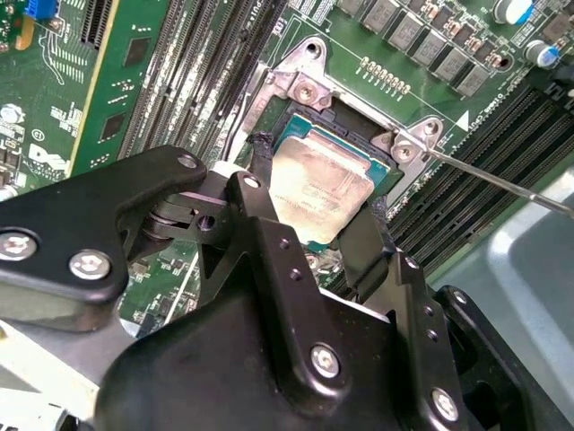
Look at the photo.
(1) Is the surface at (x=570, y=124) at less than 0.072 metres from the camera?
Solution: No.
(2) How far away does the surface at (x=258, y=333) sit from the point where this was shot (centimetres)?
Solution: Roughly 6.8 centimetres.
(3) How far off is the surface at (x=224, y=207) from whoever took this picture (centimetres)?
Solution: Somewhere near 10.4 centimetres.
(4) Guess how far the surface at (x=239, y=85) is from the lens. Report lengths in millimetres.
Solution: It's about 134 millimetres away.
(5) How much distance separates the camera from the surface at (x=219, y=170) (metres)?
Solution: About 0.119 metres.
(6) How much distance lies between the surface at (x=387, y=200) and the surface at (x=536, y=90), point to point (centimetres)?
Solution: That's roughly 6.8 centimetres.
